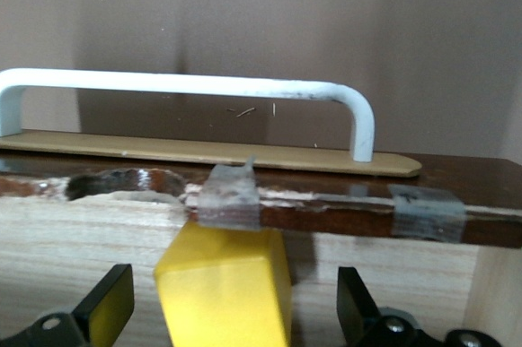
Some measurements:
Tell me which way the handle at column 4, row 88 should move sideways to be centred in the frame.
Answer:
right
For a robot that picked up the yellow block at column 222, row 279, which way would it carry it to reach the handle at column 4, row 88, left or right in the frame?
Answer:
left
